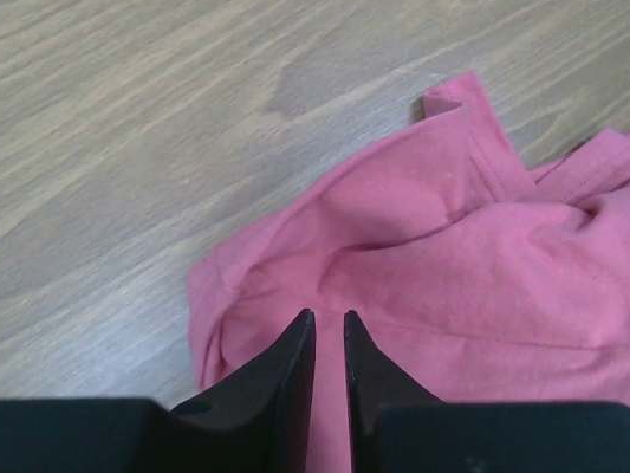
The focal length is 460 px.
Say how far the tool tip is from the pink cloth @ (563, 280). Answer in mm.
92 mm
